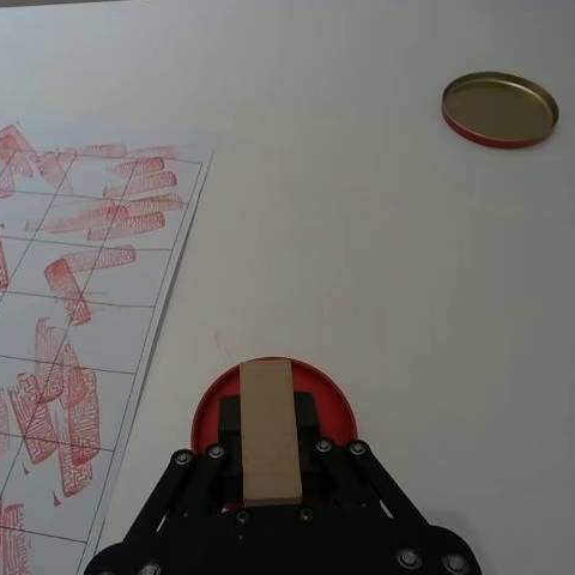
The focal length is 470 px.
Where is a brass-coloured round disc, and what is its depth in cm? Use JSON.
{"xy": [501, 108], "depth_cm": 28.3}
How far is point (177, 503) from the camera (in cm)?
13.4
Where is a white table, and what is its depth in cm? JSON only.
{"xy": [387, 240], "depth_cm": 24.2}
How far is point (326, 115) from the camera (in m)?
0.289
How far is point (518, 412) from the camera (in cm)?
19.3
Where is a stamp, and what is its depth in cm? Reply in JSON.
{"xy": [270, 447], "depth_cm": 15.1}
